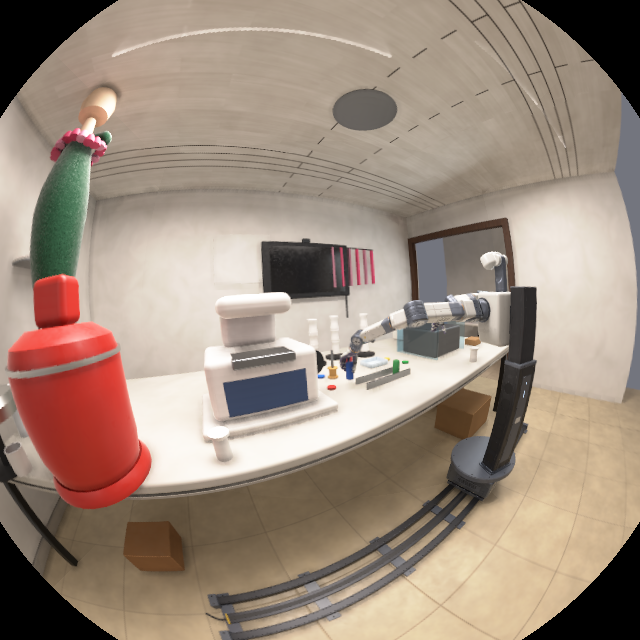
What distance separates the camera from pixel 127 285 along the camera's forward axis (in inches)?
74.09

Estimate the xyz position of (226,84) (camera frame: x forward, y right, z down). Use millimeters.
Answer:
(796, -594, -1495)

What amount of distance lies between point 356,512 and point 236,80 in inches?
108.75

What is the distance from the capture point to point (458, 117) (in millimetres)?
1061

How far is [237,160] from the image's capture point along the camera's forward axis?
1.77 metres

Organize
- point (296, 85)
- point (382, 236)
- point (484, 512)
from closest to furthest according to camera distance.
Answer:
1. point (484, 512)
2. point (296, 85)
3. point (382, 236)

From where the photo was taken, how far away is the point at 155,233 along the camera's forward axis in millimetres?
1988

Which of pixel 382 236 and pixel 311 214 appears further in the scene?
pixel 382 236

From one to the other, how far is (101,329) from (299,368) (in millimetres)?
763

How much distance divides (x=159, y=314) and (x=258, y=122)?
7.024ft

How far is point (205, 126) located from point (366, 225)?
8.917 ft

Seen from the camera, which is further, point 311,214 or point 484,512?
point 311,214

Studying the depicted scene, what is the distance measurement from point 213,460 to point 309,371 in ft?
1.76

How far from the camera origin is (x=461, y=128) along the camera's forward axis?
118.7 cm

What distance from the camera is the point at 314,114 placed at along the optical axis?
124.4 centimetres

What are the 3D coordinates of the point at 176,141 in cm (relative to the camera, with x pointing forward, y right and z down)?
(122.5, -120.7, -150.1)

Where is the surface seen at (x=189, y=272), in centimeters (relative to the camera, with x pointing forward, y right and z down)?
(223.3, -146.4, -53.3)

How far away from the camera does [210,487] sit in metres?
0.53

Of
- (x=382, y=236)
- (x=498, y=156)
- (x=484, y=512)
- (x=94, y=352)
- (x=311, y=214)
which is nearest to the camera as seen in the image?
(x=94, y=352)

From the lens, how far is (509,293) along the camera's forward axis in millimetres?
841

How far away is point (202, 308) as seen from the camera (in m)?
2.33

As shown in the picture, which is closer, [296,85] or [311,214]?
[296,85]

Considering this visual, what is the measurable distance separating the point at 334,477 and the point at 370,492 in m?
0.29
